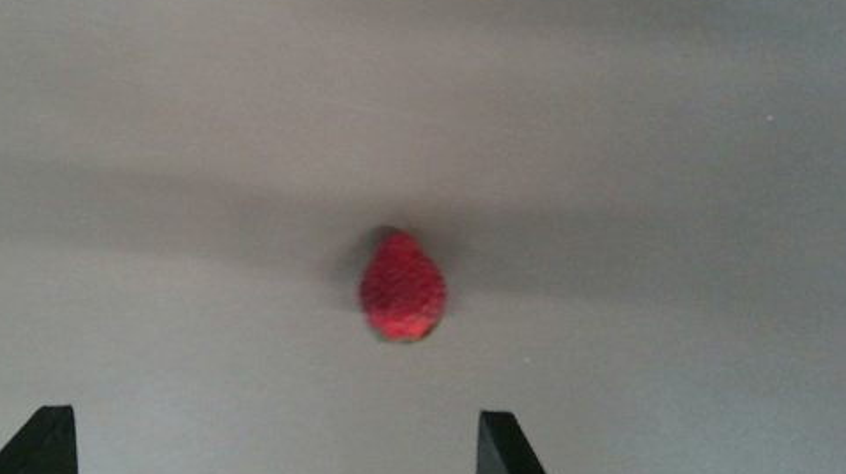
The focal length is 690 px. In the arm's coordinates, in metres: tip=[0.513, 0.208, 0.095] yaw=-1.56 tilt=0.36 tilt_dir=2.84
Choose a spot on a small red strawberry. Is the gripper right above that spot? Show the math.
Small red strawberry: at (404, 287)
Spot straight below the gripper: (326, 216)
Gap right in the picture ≈ 0.029 m
Gap up in the picture ≈ -0.011 m
Picture right, in the arm's axes = (cos(yaw), sin(yaw)) = (cos(-1.56), sin(-1.56)) = (0.011, -1.000)
Picture up, in the arm's axes = (-sin(yaw), cos(yaw)) = (1.000, 0.011)
Move = gap right × picture right + gap up × picture up = 0.029 × (0.011, -1.000) + (-0.011) × (1.000, 0.011) = (-0.011, -0.029) m
Target = tip + move = (0.513, 0.208) + (-0.011, -0.029) = (0.502, 0.179) m
Length of the move = √((-0.011)² + (-0.029)²) = 0.031 m
Lined up (within 0.02 m)? 0.031 ≥ 0.02, so no
